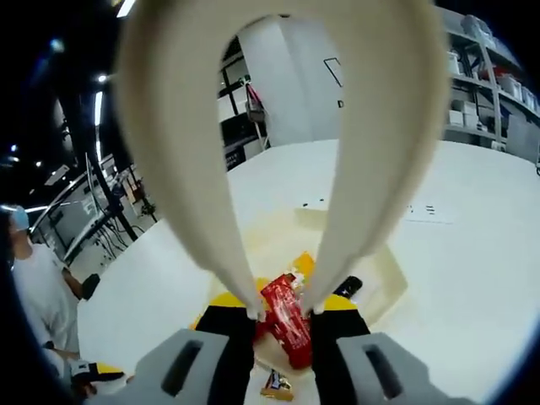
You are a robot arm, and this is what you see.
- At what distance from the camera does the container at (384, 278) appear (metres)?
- About 0.147 metres.
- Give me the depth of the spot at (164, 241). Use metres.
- 0.373 metres or so.
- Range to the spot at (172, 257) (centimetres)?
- It's about 30.5 centimetres away.
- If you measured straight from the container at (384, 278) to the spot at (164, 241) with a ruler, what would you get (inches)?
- Just about 17.8 inches.
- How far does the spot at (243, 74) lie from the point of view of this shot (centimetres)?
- 257.0 centimetres from the camera.
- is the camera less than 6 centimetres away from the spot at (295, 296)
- No
